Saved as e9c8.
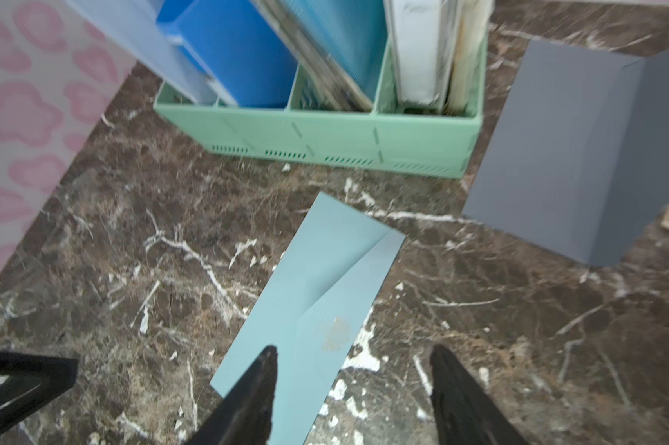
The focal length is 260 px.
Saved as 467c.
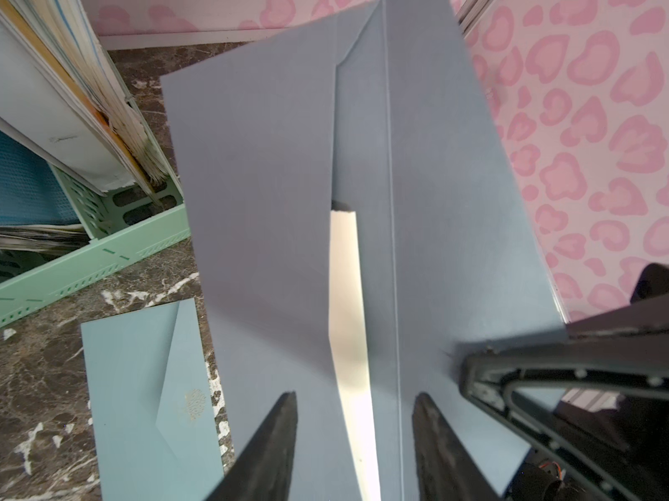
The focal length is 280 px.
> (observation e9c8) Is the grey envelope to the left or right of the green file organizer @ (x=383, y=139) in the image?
right
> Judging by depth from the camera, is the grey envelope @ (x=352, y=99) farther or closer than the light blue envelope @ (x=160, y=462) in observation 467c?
closer
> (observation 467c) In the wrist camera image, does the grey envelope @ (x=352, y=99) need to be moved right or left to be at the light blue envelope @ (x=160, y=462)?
left
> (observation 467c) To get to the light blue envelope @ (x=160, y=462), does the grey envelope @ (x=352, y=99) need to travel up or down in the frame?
down
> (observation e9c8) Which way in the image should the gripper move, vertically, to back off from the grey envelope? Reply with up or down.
down
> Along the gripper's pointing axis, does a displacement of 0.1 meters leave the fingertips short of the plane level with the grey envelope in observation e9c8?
yes
